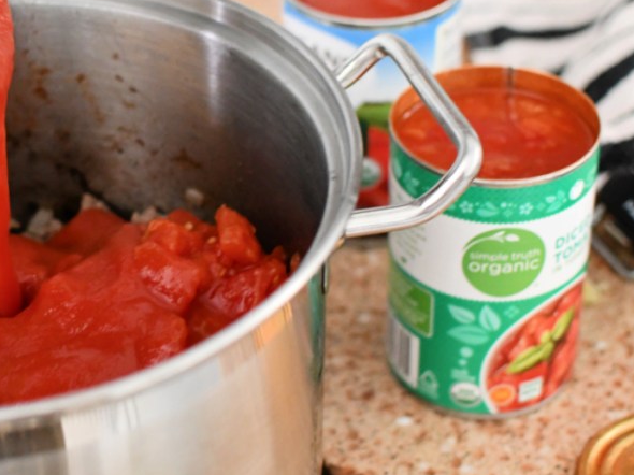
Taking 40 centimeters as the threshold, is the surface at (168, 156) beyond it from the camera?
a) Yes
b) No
a) Yes
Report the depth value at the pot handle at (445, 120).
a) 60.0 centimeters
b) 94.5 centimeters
a) 60.0 centimeters
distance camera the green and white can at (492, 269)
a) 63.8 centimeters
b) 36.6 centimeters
a) 63.8 centimeters
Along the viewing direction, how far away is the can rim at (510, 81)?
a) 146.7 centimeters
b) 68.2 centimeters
b) 68.2 centimeters
